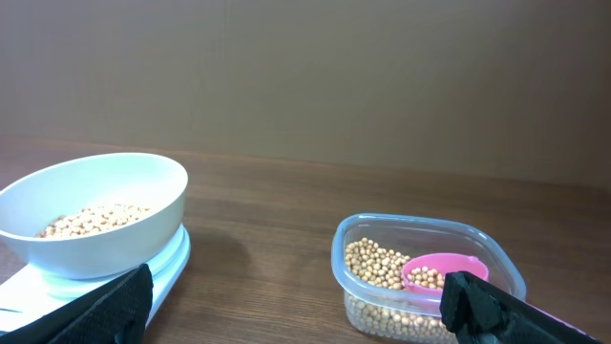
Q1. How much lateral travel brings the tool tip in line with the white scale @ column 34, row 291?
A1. 24.9 centimeters left.

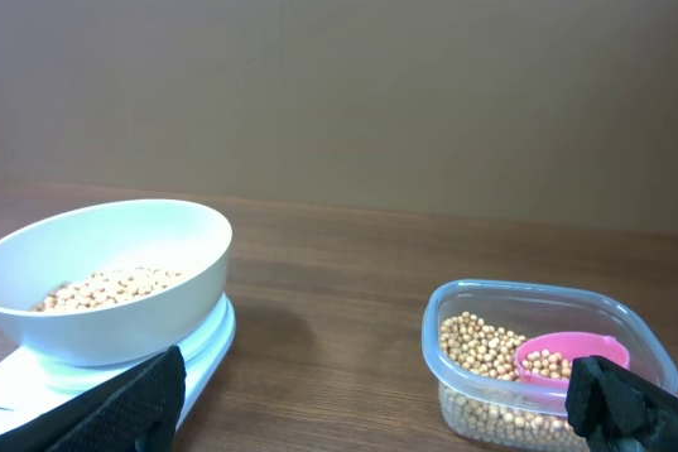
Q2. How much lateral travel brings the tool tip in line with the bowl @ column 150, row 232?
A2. 21.7 centimeters left.

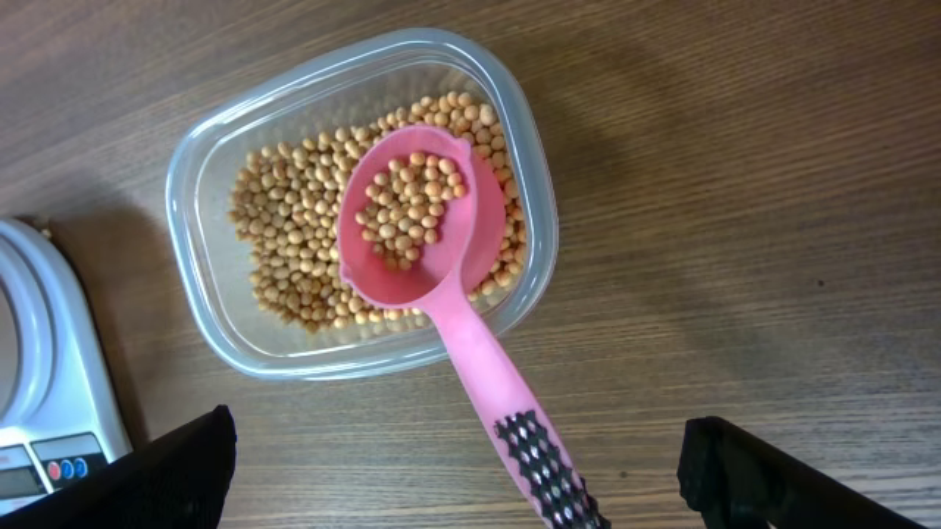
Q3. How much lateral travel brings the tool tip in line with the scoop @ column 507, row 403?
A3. 1.3 centimeters right.

